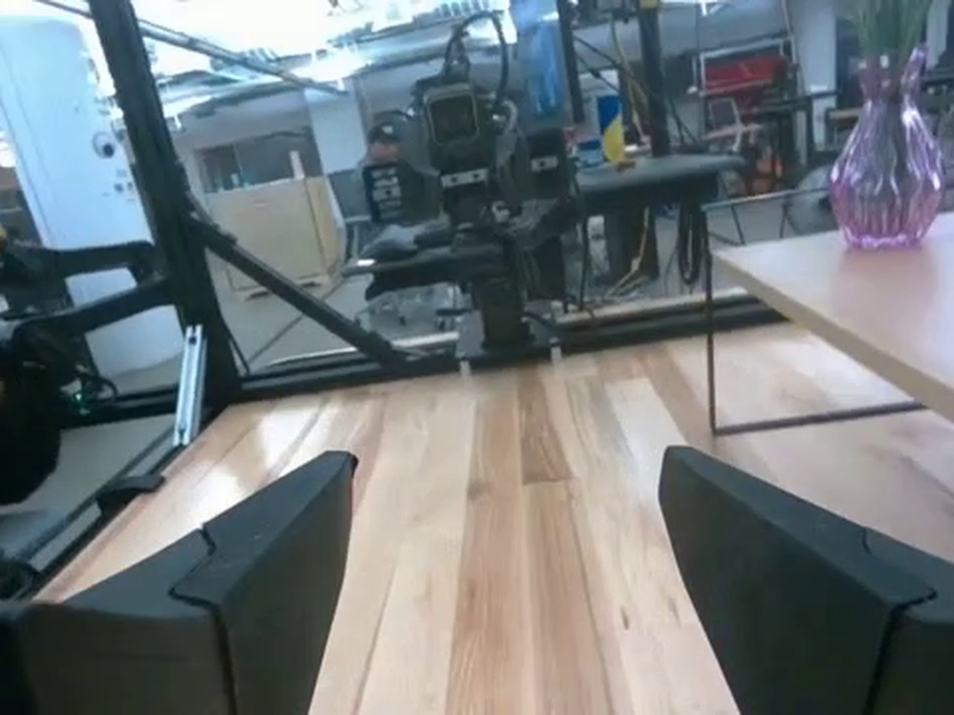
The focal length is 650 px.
Given the gripper's current pointing direction, how far ahead of the fingertips is the small purple vase? Answer: 0.297 metres
How far must the end effector travel sideways and vertically to aim directly at the small purple vase? Answer: 0.249 metres right; 0.030 metres up
